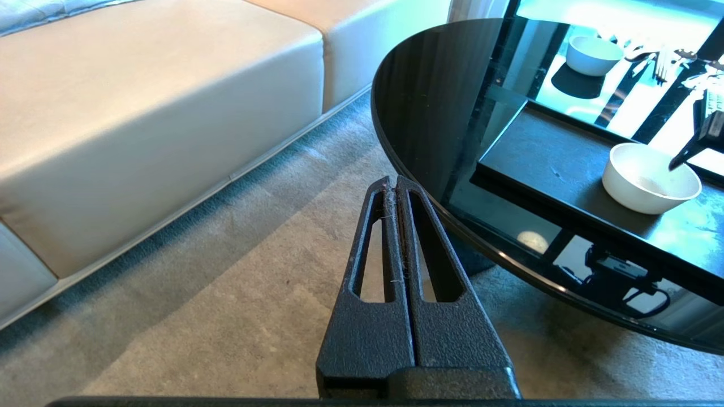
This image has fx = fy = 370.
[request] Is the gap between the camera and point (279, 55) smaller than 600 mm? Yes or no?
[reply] No
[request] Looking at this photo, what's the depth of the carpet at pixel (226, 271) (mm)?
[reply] The carpet at pixel (226, 271) sits about 933 mm away.
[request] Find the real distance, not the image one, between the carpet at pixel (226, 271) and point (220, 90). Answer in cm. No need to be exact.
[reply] Approximately 44 cm.
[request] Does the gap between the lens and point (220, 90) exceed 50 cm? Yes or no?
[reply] Yes
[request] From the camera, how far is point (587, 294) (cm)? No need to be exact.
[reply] Estimated at 43 cm.
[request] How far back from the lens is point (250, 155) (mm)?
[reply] Looks like 986 mm.
